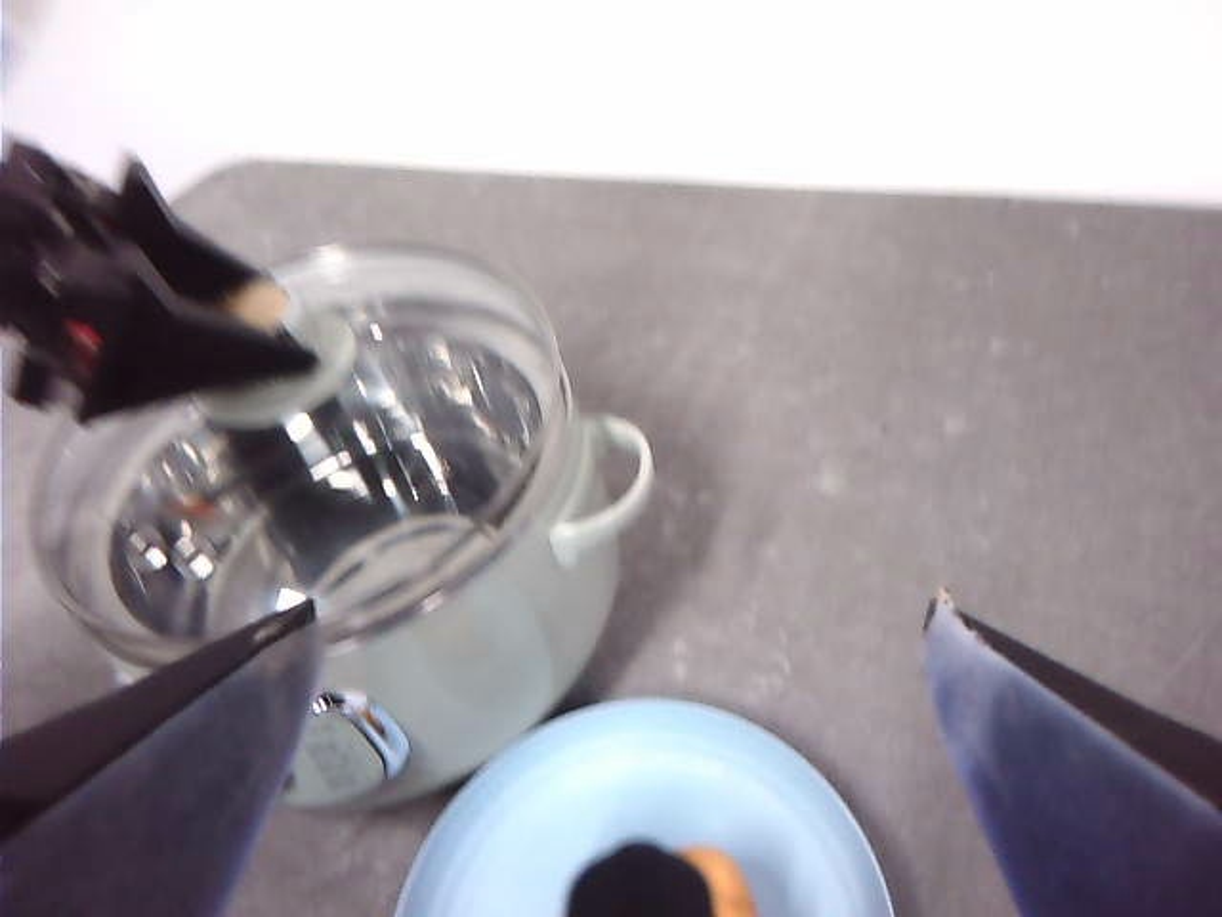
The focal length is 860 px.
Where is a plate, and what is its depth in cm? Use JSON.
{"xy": [673, 774], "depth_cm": 39.9}
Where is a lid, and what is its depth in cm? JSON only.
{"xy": [363, 482], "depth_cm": 49.7}
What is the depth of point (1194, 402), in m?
0.516
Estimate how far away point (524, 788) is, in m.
0.398
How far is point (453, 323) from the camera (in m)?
0.457
